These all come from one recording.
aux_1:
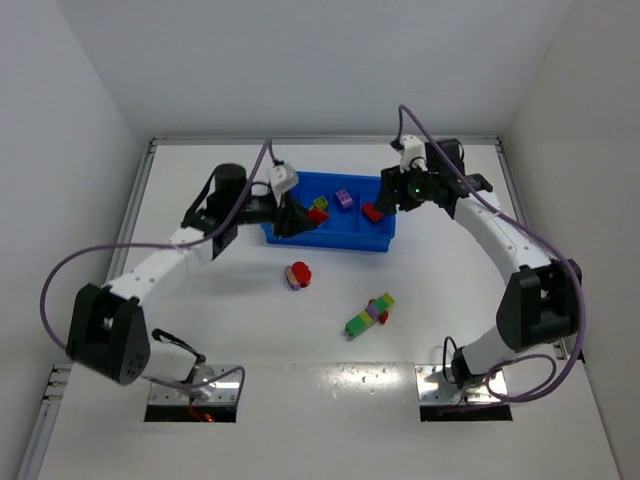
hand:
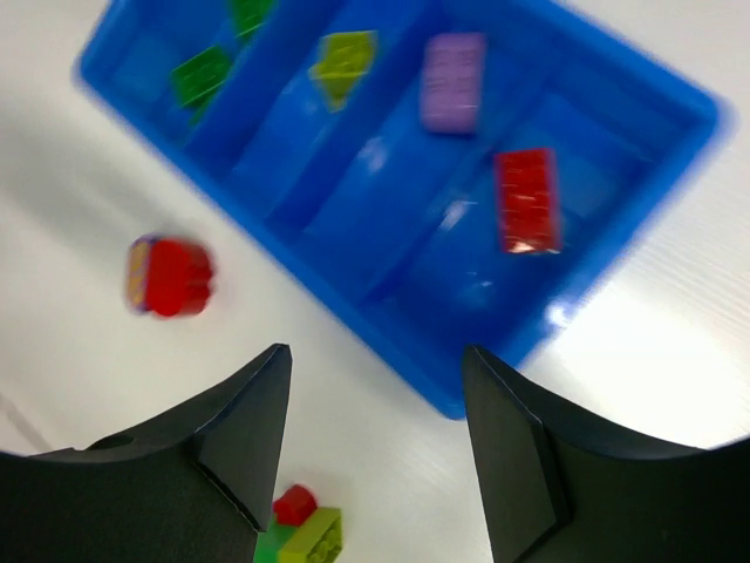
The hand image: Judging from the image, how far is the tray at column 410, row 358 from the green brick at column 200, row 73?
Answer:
About 0.272 meters.
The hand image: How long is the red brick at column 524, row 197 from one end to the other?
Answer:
About 0.064 meters.
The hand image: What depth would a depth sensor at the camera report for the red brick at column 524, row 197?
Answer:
About 0.286 meters.
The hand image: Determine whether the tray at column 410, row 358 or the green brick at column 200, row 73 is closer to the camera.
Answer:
The tray.
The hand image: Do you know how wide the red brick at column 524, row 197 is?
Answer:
About 0.035 meters.
